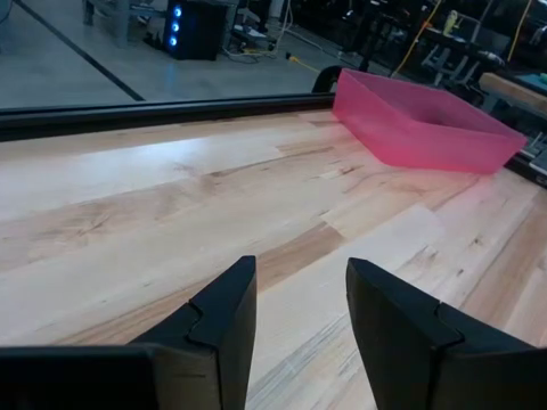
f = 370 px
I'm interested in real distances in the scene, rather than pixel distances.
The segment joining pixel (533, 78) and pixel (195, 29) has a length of 2.4 m.
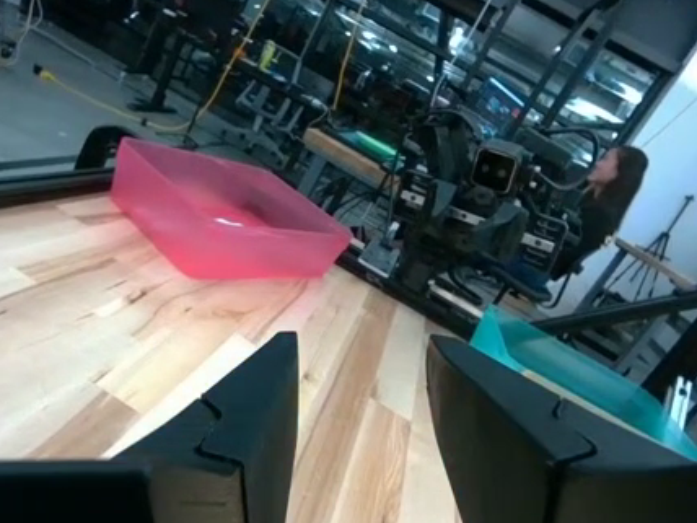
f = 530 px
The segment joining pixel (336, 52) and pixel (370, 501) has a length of 4.1 m.
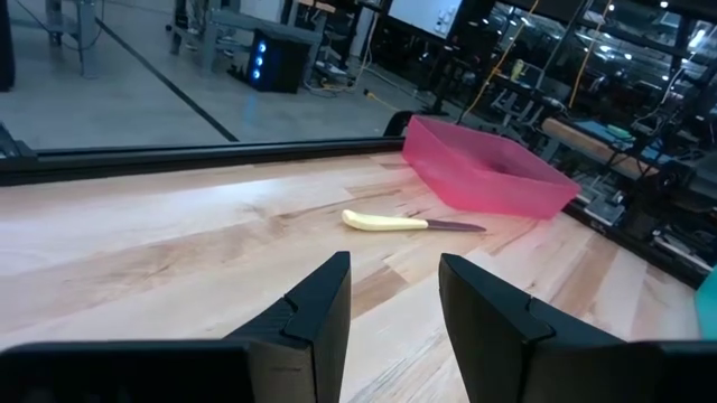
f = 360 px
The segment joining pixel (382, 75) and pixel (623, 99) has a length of 2.9 m.
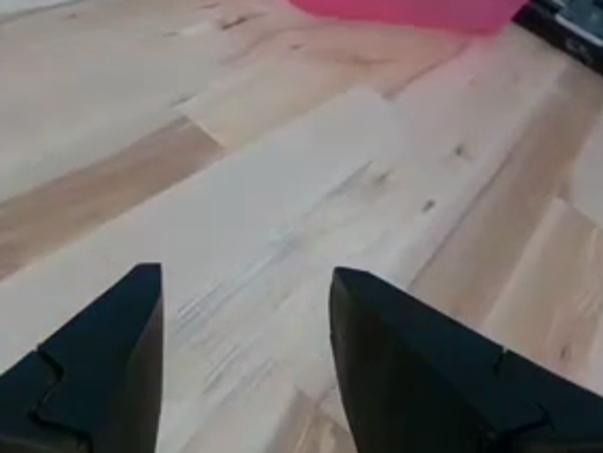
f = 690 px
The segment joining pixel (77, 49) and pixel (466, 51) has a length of 0.3 m.
